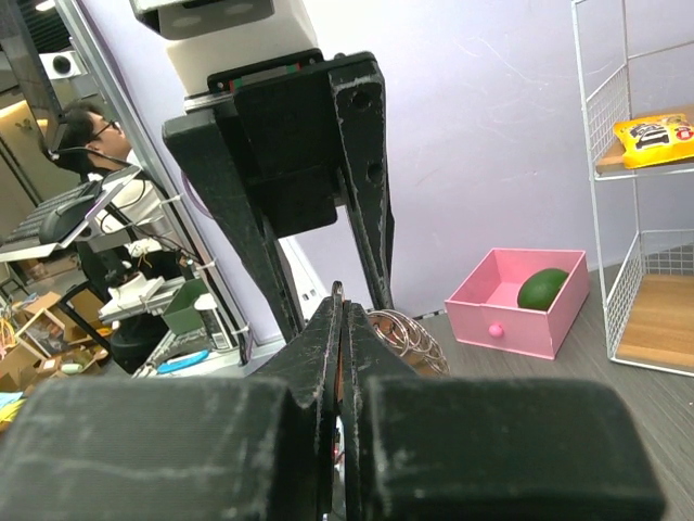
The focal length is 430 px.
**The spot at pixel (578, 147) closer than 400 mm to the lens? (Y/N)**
N

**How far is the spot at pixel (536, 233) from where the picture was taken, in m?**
Roughly 0.748 m

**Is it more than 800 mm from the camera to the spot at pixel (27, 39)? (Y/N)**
N

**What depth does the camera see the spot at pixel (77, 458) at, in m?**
Roughly 0.031 m

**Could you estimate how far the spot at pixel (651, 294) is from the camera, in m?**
Roughly 0.582 m

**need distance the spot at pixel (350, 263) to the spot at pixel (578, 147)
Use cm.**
Roughly 42.3 cm

